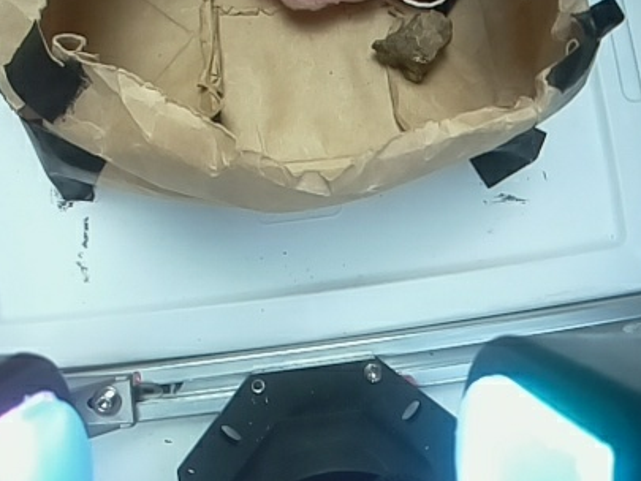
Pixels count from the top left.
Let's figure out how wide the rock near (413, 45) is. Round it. 3 cm
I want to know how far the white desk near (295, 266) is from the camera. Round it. 28 cm
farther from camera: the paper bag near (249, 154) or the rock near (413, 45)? the rock
